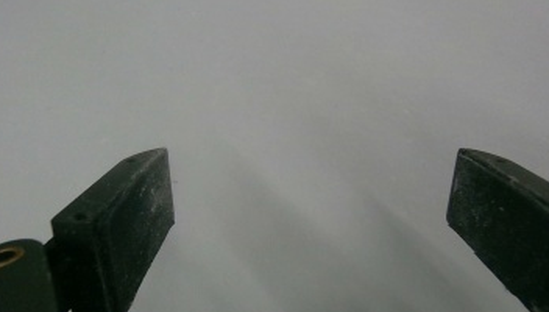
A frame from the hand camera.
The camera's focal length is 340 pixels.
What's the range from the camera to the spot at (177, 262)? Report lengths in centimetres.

12.4

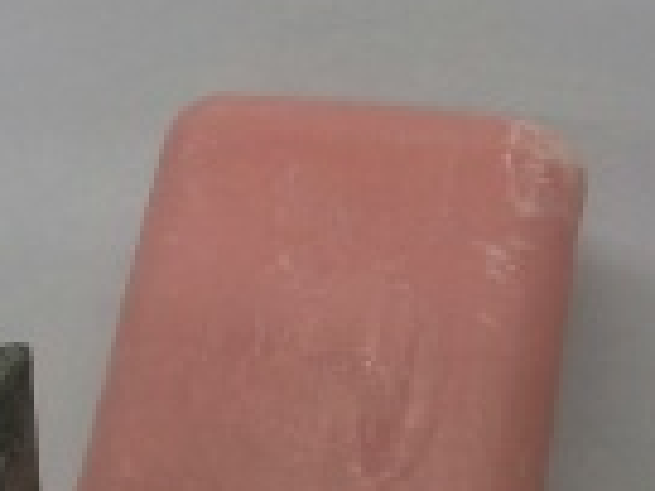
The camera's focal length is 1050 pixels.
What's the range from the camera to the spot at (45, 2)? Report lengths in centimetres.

17.9

